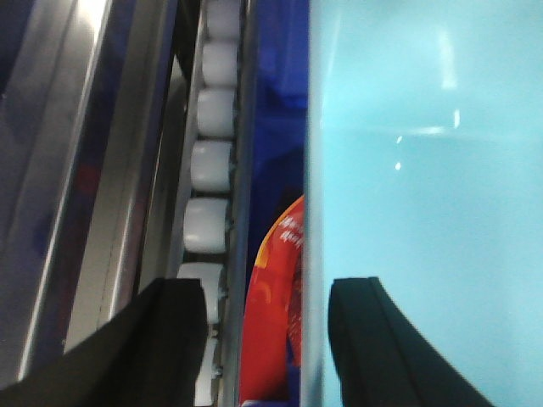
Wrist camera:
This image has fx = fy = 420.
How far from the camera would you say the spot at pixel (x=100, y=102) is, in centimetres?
~26.0 centimetres
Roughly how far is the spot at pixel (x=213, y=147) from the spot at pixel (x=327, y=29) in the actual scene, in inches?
~3.7 inches
